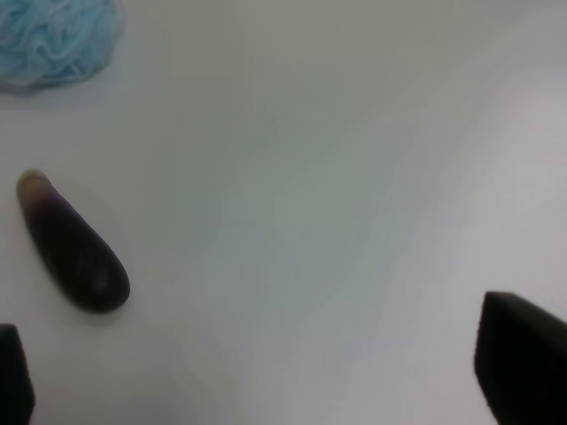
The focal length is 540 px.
true distance pixel x=164, y=88 to pixel x=431, y=34: 30 cm
closer one (pixel x=259, y=406, pixel x=164, y=88): pixel x=259, y=406
pixel x=322, y=199 distance from lens: 47 cm
lens-to-pixel x=227, y=100 distance: 53 cm
pixel x=98, y=171 distance to camera: 47 cm
Euclidean distance pixel x=259, y=406 to pixel x=263, y=394: 1 cm
pixel x=263, y=394 range from camera: 37 cm
distance from camera to pixel x=431, y=34: 60 cm
